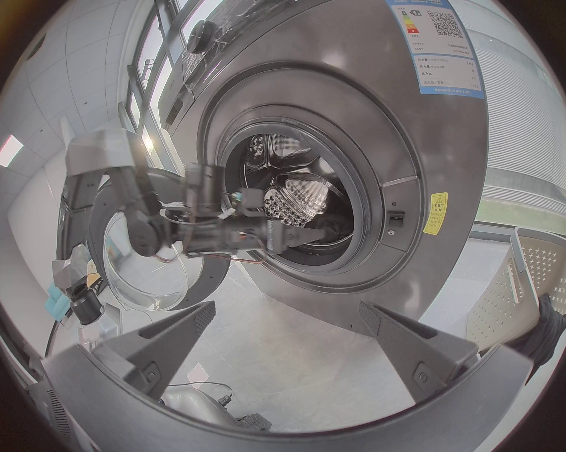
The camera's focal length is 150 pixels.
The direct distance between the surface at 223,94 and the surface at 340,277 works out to 394 mm.
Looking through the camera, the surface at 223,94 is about 180 mm away.
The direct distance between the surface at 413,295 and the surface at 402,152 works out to 241 mm.
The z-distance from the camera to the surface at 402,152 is 119 mm.
